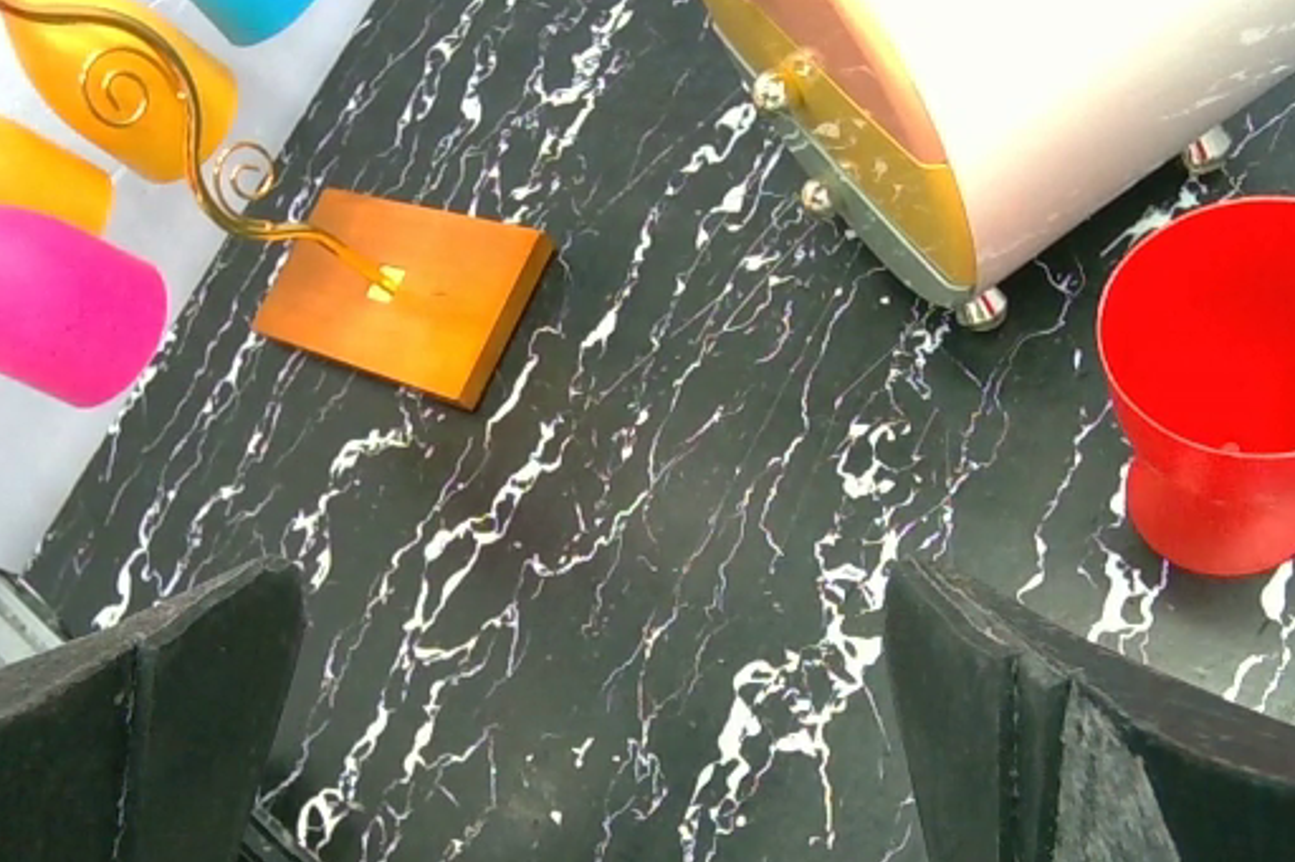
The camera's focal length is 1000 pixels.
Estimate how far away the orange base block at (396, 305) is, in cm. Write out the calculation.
True size: about 11.8 cm
Opposite edges: (372, 372), (431, 210)
Size in the image = sqrt((431 - 372)^2 + (372 - 210)^2) = 172 px
Depth = focal length * true size / size in the image = 1000 * 11.8 / 172 = 68.6 cm
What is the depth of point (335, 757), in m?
0.57
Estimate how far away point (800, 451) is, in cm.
51.3
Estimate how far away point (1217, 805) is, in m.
0.07
